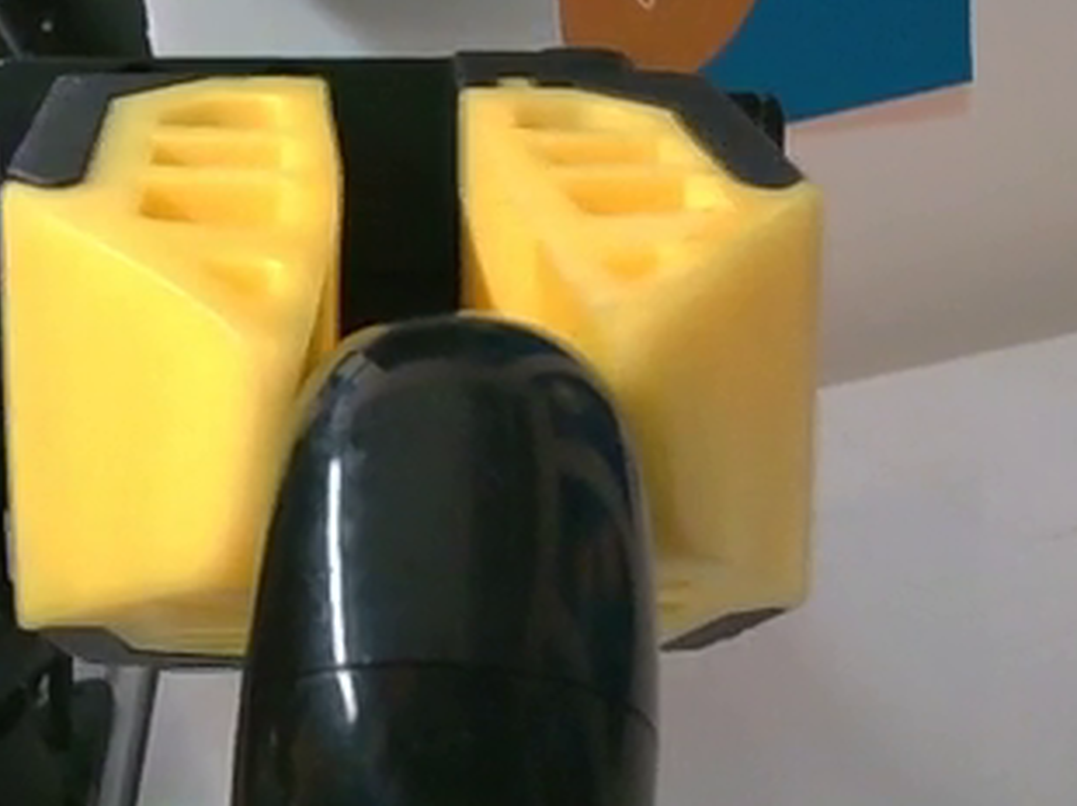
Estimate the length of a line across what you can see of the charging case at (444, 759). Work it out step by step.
Real size ≈ 2.1 cm
Opposite edges: (234, 759), (654, 759)
Apparent size = 654 − 234 = 420 px
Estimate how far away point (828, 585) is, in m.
0.585
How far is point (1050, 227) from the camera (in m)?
0.792
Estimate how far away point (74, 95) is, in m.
0.127
